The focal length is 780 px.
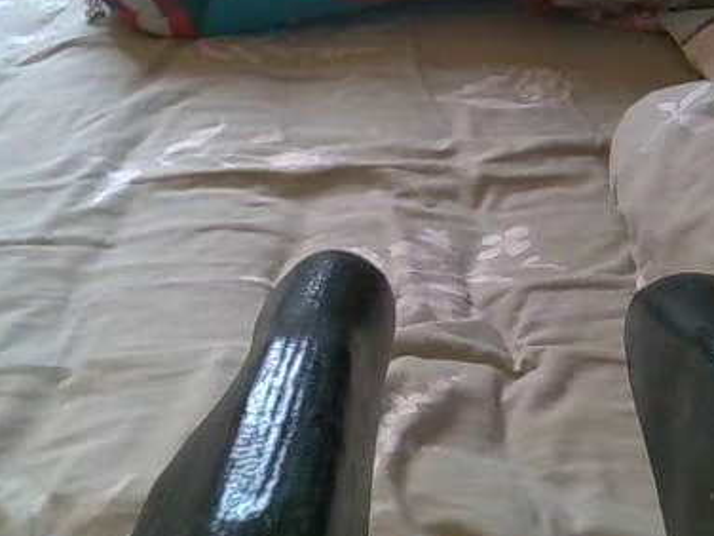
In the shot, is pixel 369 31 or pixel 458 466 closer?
pixel 458 466

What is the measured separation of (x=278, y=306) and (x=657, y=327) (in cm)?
4.5

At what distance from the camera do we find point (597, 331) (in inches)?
20.11

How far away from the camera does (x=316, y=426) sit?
0.07m

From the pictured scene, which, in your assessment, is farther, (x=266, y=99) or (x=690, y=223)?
(x=266, y=99)

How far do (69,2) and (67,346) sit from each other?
616 millimetres

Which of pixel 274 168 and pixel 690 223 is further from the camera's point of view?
pixel 274 168

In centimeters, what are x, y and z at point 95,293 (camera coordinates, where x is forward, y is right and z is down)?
(57.2, -18.3, 1.8)

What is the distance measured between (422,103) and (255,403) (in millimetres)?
726

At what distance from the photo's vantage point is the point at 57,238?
624mm

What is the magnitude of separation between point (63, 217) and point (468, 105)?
0.38m

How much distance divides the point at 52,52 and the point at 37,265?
14.93 inches

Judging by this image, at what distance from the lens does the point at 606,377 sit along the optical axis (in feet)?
1.56

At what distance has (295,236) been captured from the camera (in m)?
0.62

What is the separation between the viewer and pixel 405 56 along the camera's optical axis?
2.764 feet

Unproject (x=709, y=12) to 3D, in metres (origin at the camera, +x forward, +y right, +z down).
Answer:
(0.809, 0.394, -0.287)

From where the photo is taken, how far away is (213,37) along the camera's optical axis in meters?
0.88

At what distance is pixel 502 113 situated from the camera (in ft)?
2.45

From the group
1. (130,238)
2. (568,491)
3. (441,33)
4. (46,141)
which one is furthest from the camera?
(441,33)

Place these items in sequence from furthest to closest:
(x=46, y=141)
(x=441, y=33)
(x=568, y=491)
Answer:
(x=441, y=33) → (x=46, y=141) → (x=568, y=491)

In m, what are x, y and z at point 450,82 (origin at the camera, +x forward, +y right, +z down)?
(0.795, 0.100, -0.194)

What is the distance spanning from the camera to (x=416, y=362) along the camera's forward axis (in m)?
0.49
